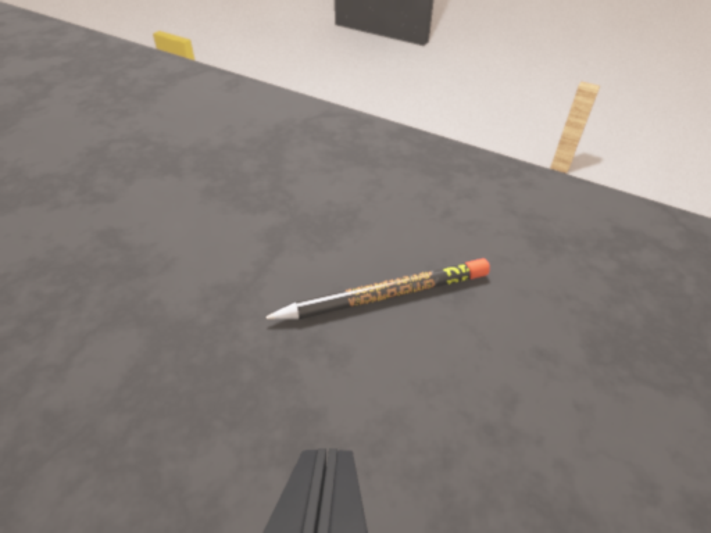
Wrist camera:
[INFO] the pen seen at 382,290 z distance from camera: 0.30 metres
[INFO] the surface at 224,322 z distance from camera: 0.29 metres
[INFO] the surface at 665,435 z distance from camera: 0.25 metres
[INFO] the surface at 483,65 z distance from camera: 2.58 metres
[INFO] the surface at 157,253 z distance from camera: 0.33 metres
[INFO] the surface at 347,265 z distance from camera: 0.33 metres
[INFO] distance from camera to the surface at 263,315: 0.30 metres
